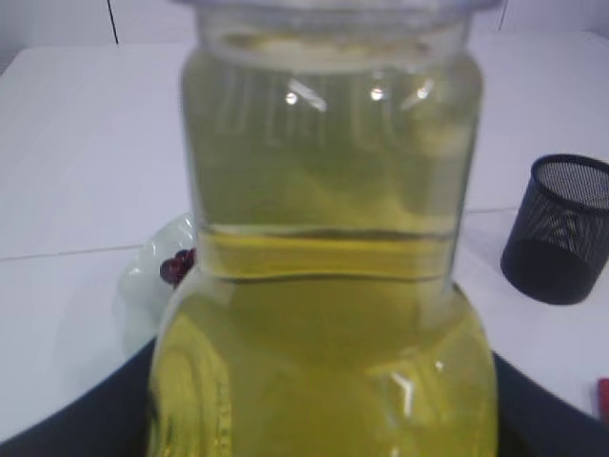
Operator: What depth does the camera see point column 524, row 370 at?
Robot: 0.36 m.
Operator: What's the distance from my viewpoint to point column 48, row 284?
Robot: 0.42 m.
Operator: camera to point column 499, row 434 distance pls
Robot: 0.07 m.
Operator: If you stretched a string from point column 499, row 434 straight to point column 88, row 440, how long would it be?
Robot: 0.06 m.
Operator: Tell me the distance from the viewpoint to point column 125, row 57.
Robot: 0.86 m.
